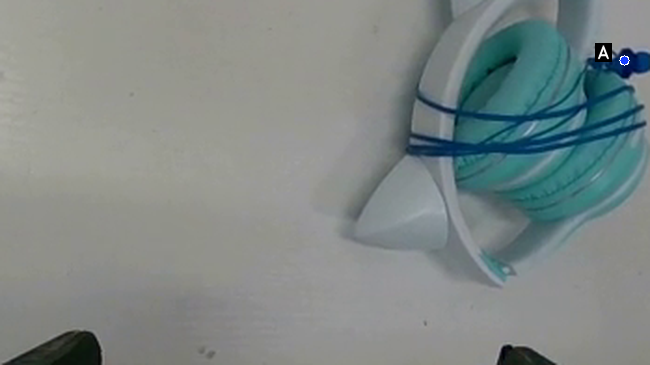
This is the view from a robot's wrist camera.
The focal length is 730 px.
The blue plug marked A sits 31.2 centimeters from the gripper's fingertips.
